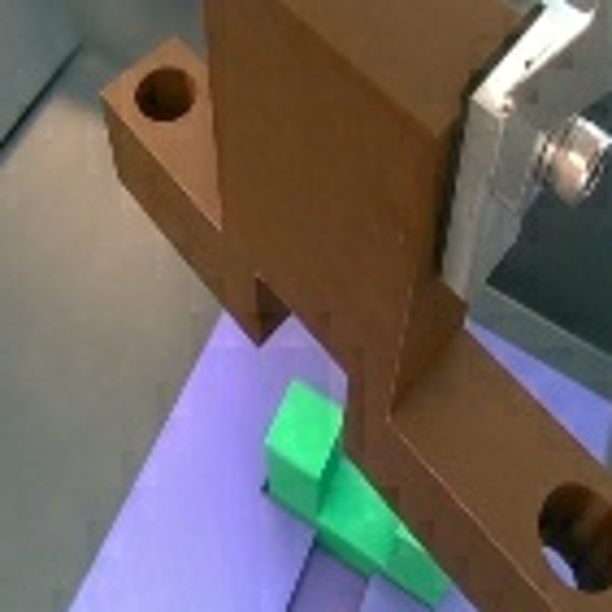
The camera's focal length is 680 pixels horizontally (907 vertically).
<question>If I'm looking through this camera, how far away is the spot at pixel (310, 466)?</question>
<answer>Estimated at 32.4 cm.</answer>
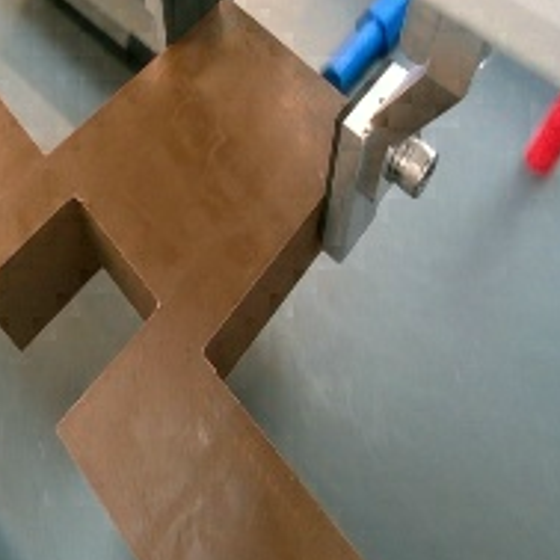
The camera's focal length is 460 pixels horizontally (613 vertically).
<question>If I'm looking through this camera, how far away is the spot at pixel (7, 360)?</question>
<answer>Estimated at 18.1 cm.</answer>
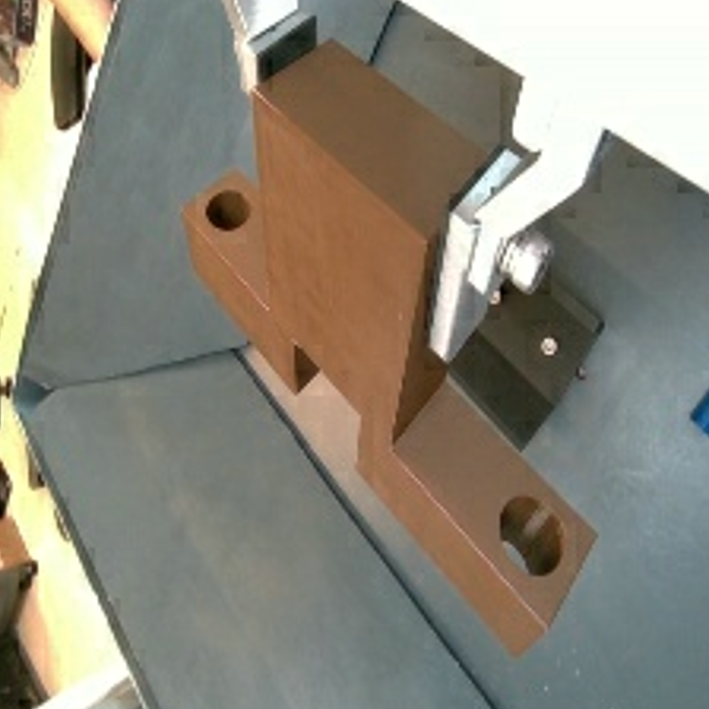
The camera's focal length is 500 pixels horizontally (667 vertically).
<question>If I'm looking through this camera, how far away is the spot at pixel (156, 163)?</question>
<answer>Estimated at 45.7 cm.</answer>
